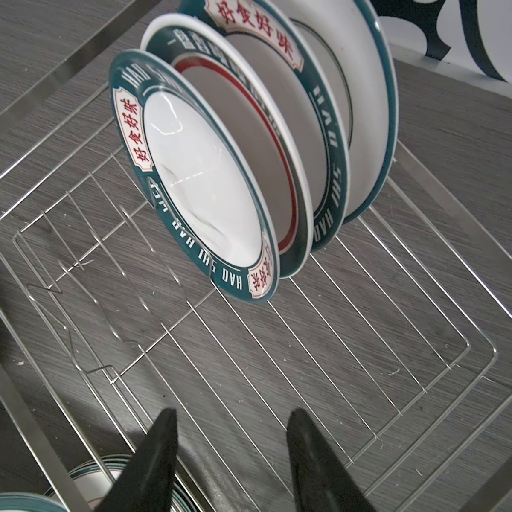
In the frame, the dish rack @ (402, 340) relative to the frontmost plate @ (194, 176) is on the right.
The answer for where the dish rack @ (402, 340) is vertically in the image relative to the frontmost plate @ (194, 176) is down.
